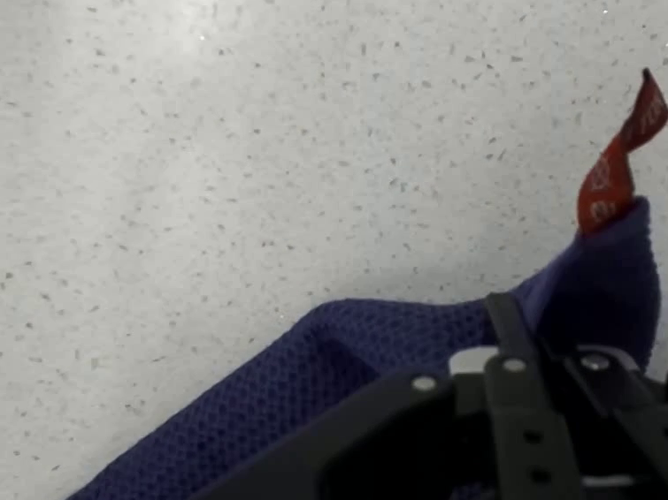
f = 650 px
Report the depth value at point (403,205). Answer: It's 231 mm away.
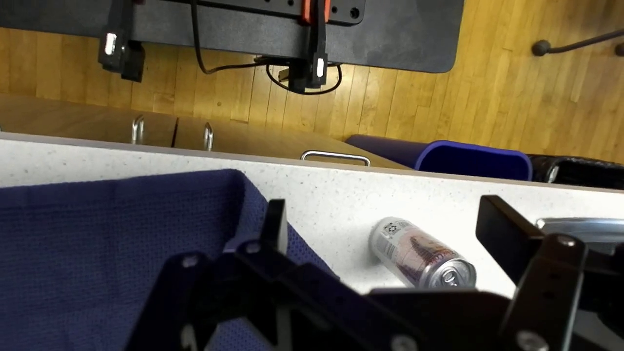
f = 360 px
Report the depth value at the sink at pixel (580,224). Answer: It's 506 mm away.
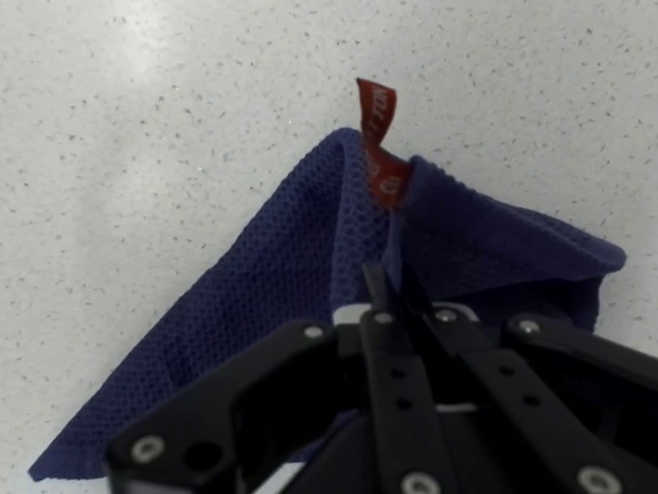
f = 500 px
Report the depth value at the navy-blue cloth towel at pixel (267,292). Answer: It's 269 mm away.
